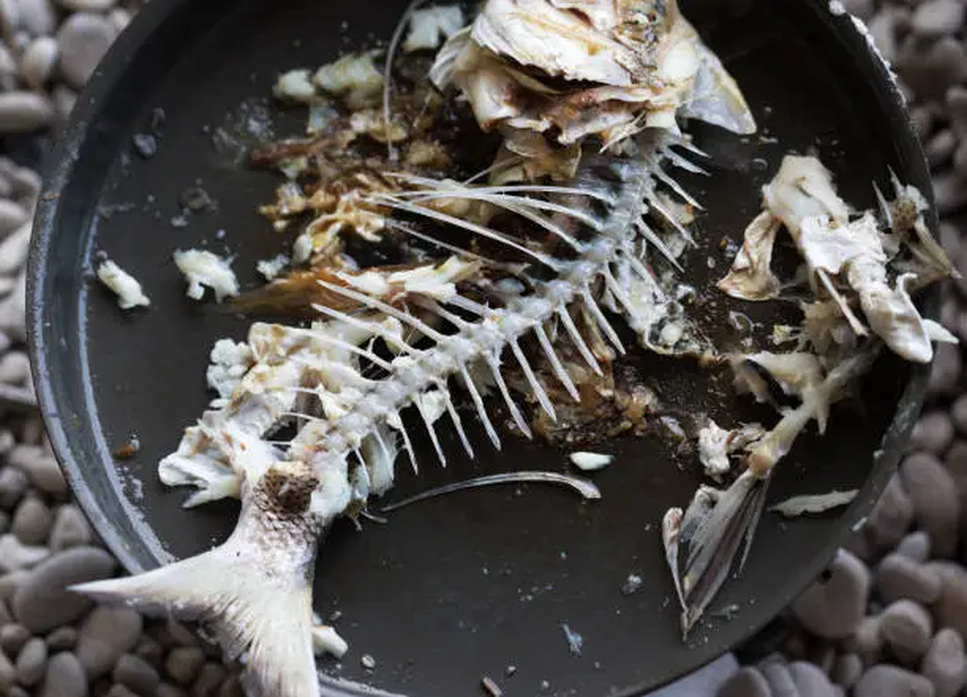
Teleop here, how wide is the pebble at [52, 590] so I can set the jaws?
1.9 cm
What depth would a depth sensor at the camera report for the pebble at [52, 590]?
58.6 cm
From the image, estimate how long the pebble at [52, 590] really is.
3.3 cm
